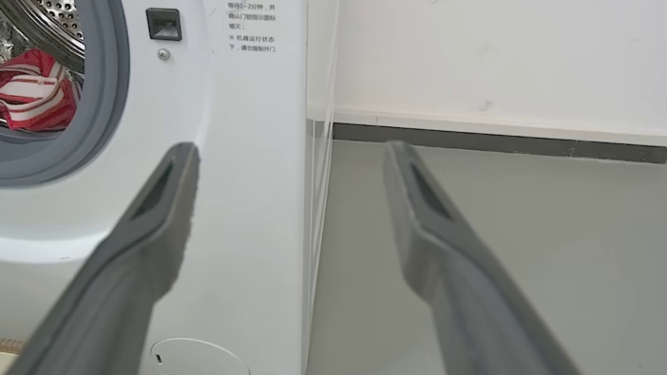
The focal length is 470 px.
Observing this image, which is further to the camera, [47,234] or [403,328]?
[403,328]

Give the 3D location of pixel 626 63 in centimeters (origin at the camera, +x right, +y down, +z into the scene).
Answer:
(53.1, -22.7, 87.2)

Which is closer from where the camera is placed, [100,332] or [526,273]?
[100,332]

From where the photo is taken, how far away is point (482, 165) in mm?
984

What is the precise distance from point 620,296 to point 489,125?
380 mm

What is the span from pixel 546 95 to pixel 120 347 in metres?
0.988

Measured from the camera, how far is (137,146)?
0.366 m

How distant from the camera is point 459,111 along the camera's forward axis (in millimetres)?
972

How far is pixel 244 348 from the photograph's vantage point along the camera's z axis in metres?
0.505

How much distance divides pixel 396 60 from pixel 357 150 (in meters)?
0.212

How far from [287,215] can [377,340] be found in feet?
1.206

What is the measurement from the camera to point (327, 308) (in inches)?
27.99

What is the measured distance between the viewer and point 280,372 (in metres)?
0.528

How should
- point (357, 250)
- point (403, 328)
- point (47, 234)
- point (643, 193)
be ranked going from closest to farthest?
point (47, 234) < point (403, 328) < point (357, 250) < point (643, 193)

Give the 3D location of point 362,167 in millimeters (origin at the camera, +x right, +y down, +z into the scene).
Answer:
(58, -43, 970)

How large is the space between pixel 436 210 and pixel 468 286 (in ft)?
0.057

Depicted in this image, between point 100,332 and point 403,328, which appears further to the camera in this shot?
point 403,328

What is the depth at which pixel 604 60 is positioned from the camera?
0.873m

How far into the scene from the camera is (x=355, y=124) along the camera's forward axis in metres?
1.022

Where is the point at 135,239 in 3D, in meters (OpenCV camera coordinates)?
(-0.035, 0.009, 0.080)

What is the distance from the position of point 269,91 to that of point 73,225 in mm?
266

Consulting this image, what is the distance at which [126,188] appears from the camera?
39.7 cm

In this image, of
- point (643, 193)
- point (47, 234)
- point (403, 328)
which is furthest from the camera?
point (643, 193)
